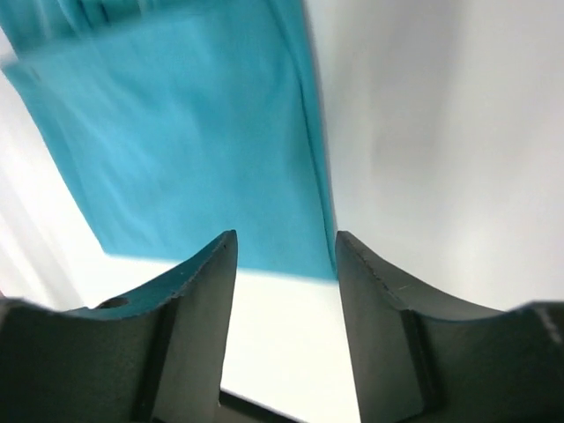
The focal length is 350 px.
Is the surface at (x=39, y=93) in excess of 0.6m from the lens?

no

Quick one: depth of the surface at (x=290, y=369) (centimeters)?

roughly 28.6cm

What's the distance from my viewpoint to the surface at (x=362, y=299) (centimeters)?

roughly 10.5cm

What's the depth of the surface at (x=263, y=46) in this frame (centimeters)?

roughly 17.0cm

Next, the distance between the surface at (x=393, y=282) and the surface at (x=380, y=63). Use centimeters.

roughly 11.3cm

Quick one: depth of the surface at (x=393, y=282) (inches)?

roughly 3.6in

